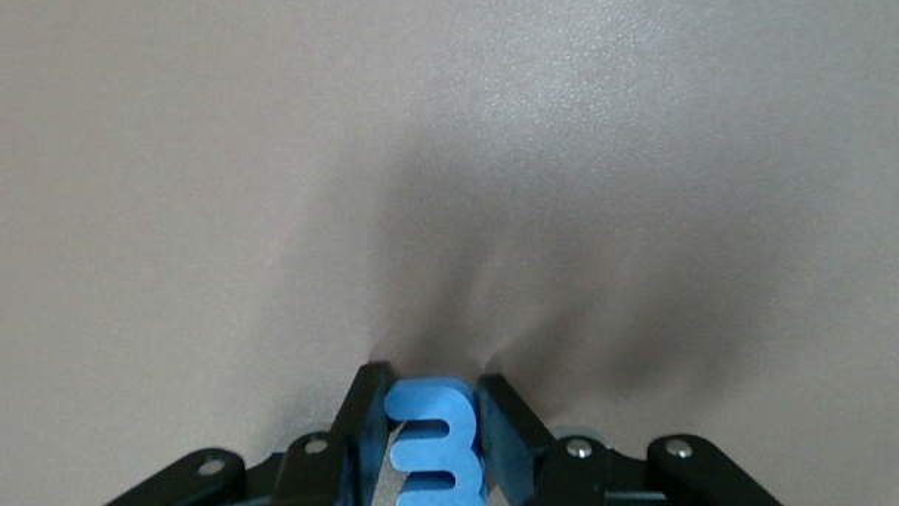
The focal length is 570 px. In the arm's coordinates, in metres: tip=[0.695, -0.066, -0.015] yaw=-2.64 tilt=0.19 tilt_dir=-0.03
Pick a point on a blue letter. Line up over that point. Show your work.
Blue letter: at (433, 472)
Spot straight below the gripper: (438, 397)
Gap right in the image ≈ 0.000 m
Gap up in the image ≈ -0.016 m
Image right, in the arm's axes = (cos(yaw), sin(yaw)) = (cos(-2.64), sin(-2.64)) = (-0.877, -0.481)
Image up, in the arm's axes = (-sin(yaw), cos(yaw)) = (0.481, -0.877)
Move = gap right × image right + gap up × image up = 0.000 × (-0.877, -0.481) + (-0.016) × (0.481, -0.877) = (-0.008, 0.014) m
Target = tip + move = (0.695, -0.066) + (-0.008, 0.014) = (0.687, -0.052) m
Distance to move = √((-0.008)² + 0.014²) = 0.016 m
Lined up to begin with (within 0.02 m)? 0.016 < 0.02, so yes
